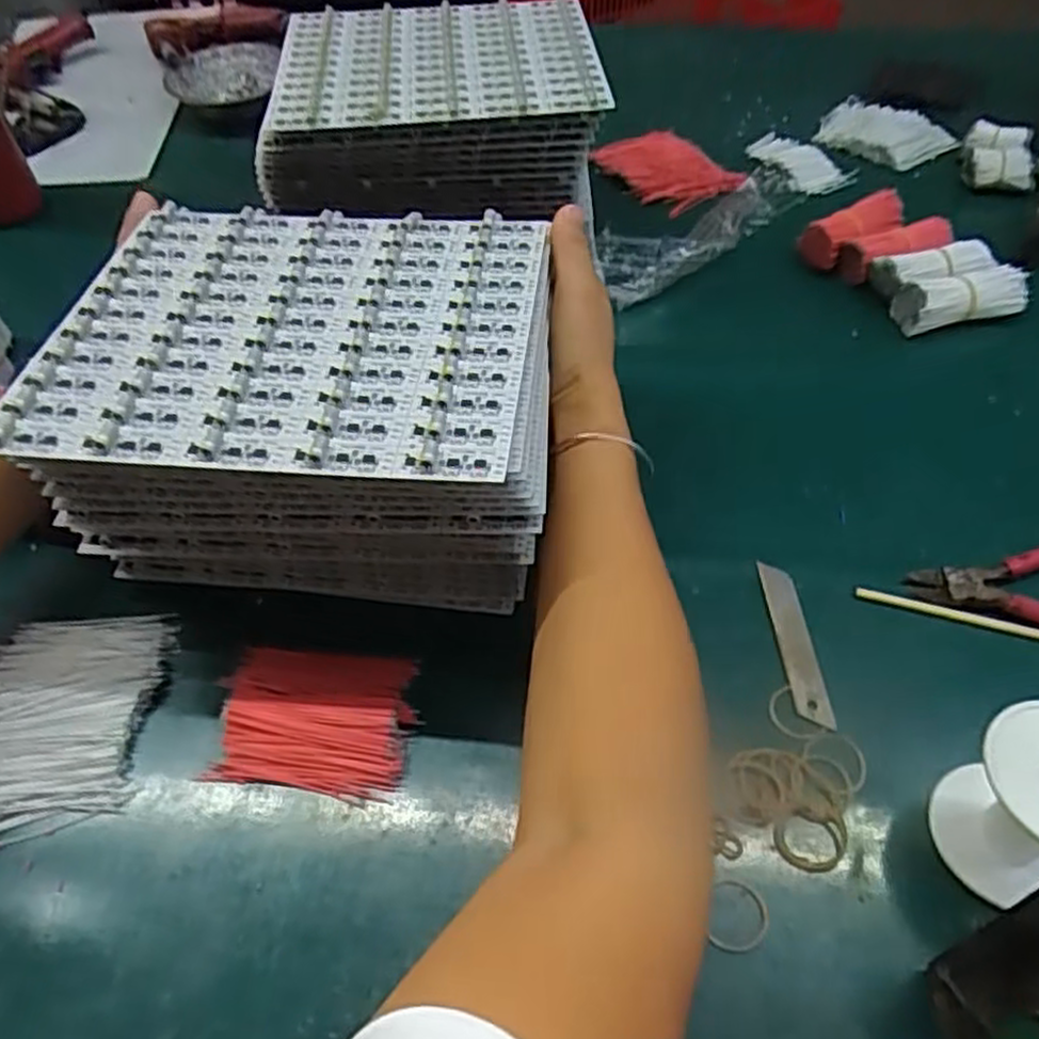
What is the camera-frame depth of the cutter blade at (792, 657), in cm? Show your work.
Edge pixels: (771, 566), (819, 726)
True size across the line of sight: about 9.0 cm
Size in the image = sqrt((819 - 771)^2 + (726 - 566)^2) = 167 px
Focal length: about 790 px
Depth = focal length * true size / size in the image = 790 * 9.0 / 167 = 42.6 cm
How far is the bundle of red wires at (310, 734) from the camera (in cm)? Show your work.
Edge pixels: (221, 718), (416, 718)
True size across the line of sight: about 9.9 cm
Size in the image = 416 - 221 = 195 px
Depth = focal length * true size / size in the image = 790 * 9.9 / 195 = 40.1 cm
